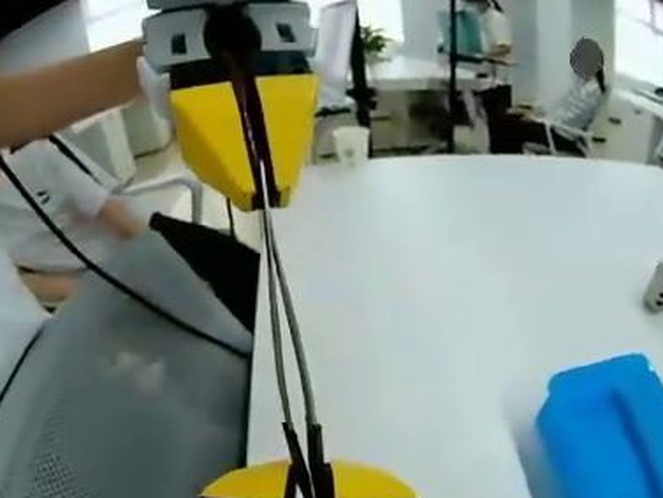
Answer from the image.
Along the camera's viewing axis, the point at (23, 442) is 14.8 centimeters out.
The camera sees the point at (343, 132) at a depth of 70.2 centimeters.
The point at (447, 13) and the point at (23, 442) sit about 213.5 centimeters from each other.
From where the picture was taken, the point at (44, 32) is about 318.5 centimeters away.
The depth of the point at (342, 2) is 72.3 centimeters.
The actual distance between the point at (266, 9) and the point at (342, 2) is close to 73.5 centimeters.
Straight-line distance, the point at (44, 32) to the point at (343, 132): 524.6 centimeters.
